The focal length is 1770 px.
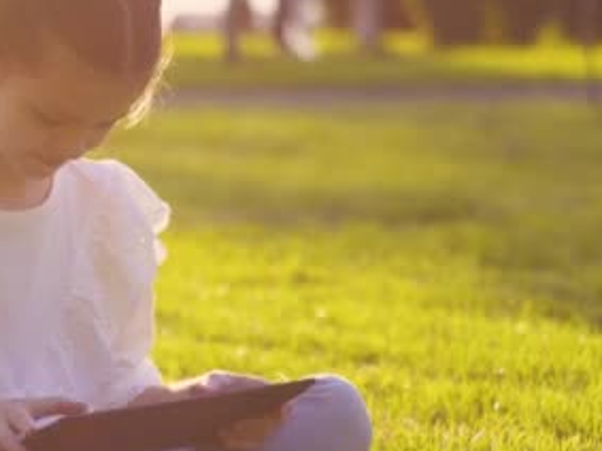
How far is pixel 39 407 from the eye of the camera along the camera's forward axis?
3222mm

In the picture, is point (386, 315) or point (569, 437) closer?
point (569, 437)

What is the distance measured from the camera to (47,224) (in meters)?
3.66

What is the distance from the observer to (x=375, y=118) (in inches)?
738

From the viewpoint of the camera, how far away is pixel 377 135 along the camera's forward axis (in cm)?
1653

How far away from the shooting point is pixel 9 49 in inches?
126

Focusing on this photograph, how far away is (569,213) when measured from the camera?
10.3 m

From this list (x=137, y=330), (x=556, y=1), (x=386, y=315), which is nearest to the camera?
(x=137, y=330)

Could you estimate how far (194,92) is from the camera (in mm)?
25108

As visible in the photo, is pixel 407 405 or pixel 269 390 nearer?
pixel 269 390

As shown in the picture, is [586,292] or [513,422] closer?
[513,422]

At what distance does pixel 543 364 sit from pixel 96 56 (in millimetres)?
2973

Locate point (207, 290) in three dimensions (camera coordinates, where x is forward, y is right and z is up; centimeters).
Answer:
(777, -41, -28)

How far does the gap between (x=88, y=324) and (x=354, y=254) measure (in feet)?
17.0

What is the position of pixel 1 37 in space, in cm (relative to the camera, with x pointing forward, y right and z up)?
(321, -55, 34)

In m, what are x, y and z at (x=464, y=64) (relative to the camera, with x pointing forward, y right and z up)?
(28.50, 2.61, 2.57)

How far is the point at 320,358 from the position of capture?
20.5 ft

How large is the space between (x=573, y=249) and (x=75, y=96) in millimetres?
5843

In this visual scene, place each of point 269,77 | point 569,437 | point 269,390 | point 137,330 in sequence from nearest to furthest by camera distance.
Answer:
point 269,390 < point 137,330 < point 569,437 < point 269,77

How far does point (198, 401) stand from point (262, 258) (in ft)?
18.1

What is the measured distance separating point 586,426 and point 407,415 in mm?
566

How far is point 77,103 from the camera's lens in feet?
10.5

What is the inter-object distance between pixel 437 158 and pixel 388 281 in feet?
21.3
